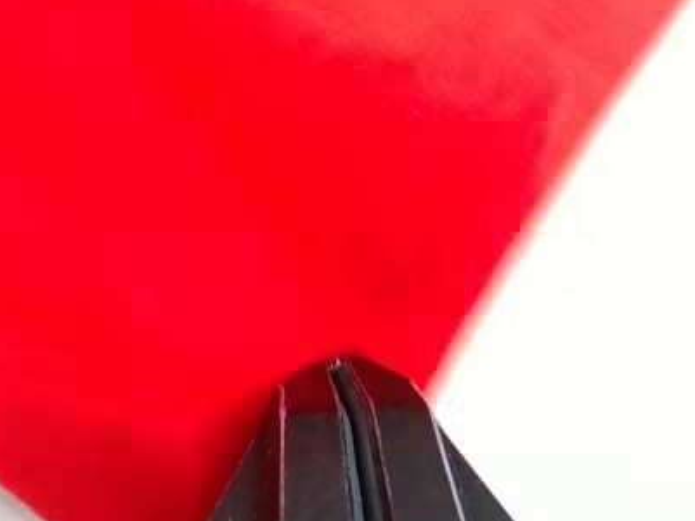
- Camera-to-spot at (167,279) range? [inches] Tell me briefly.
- Depth: 3.6 inches.
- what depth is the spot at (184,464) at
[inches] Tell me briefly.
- The spot at (184,464) sits about 3.4 inches away.
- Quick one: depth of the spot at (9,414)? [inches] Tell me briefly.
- Estimated at 3.5 inches.
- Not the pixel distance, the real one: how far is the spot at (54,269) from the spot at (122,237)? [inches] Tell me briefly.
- Around 0.4 inches, point to point.
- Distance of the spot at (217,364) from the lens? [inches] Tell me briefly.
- Looks like 3.6 inches.
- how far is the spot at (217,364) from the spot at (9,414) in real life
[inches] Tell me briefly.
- ~1.2 inches
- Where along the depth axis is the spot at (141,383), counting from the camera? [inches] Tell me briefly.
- I'd say 3.5 inches.
